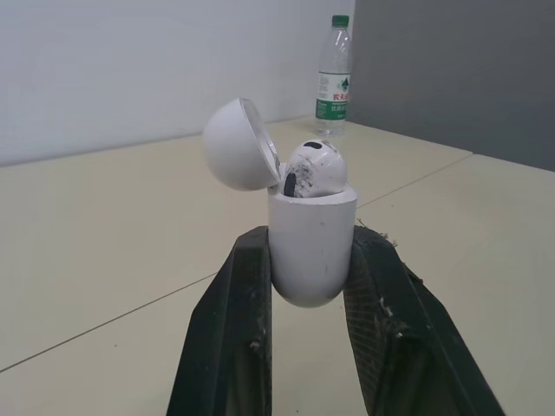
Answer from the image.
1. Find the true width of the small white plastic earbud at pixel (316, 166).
1.4 centimeters
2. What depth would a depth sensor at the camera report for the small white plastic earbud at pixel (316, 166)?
7.4 centimeters
